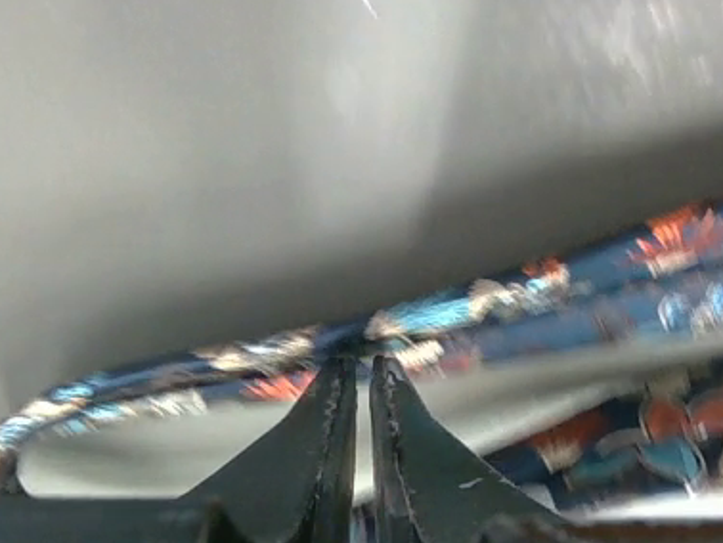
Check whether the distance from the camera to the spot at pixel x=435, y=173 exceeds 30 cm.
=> no
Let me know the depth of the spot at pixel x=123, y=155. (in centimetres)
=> 14.4
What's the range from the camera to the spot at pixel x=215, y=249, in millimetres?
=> 156
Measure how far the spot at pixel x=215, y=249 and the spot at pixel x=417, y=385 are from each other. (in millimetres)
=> 57
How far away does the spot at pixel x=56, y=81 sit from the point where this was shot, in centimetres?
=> 13.5
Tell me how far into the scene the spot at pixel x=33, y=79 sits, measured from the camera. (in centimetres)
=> 13.4
